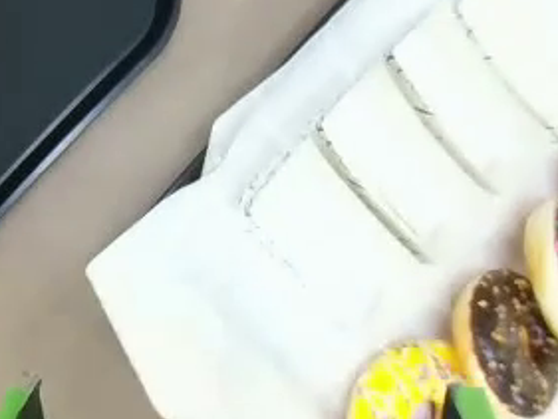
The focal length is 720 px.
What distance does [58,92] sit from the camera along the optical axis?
39.6 cm

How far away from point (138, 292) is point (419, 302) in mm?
175

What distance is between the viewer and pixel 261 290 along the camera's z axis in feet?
1.342

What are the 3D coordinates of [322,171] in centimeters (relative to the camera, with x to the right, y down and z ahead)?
(2.4, -2.1, 39.2)

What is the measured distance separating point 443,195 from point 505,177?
4.3 centimetres

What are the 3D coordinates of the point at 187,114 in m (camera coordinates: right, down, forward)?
(-0.054, -0.056, 0.420)

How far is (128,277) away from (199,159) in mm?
86

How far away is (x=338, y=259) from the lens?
0.397 metres

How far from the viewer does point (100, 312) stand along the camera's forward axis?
405 millimetres

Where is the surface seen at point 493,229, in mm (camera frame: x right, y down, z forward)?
(135, 13, 439)

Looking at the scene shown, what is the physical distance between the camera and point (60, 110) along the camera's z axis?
396mm

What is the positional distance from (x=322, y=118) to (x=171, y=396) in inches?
6.65

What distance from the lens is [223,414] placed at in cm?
38.4

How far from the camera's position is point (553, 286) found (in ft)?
1.324

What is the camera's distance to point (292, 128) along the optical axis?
0.392 meters

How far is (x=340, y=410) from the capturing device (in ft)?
1.385

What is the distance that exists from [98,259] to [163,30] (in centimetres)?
14.0

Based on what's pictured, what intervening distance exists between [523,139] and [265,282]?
17.7 cm
